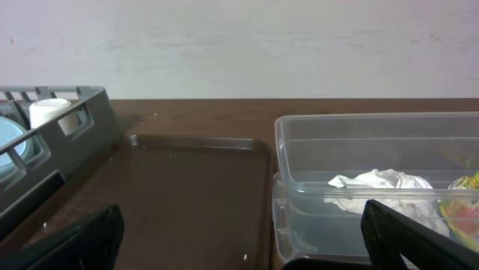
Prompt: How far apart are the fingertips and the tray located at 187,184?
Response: 10.7 inches

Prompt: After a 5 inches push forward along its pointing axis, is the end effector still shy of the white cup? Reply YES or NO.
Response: YES

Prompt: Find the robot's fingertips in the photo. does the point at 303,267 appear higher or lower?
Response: lower

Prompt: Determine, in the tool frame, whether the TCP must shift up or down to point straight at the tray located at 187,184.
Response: down

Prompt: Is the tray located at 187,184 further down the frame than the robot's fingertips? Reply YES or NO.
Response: NO

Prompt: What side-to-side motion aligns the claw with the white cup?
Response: left: 11.6 inches

